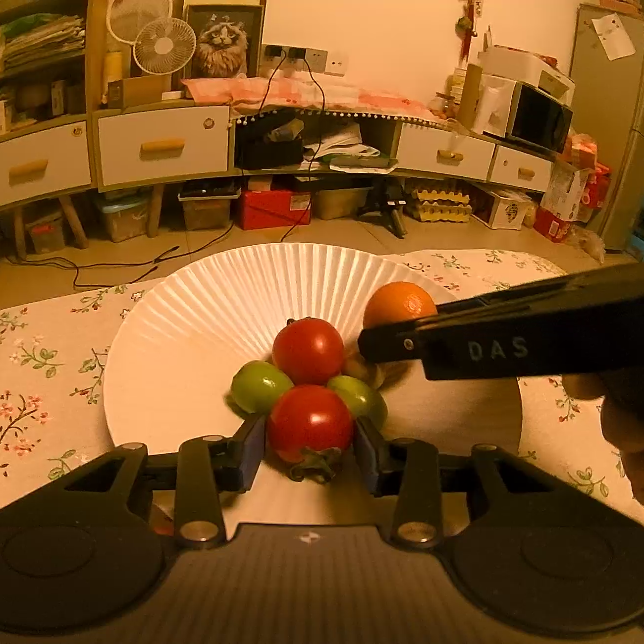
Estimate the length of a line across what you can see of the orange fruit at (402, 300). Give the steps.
True size ≈ 3.5 cm
Opposite edges: (365, 308), (430, 295)
Apparent size = √((430 − 365)² + (308 − 295)²) = 66 px
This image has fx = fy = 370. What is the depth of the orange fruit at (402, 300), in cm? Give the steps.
Distance = focal length × true size ÷ apparent size = 370 × 3.5 ÷ 66 = 19.6 cm
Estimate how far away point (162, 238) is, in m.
1.021
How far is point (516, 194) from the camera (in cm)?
137.9
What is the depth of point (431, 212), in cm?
130.1
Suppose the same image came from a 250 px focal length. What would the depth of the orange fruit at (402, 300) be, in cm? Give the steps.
Distance = focal length × true size ÷ apparent size = 250 × 3.5 ÷ 66 = 13.3 cm
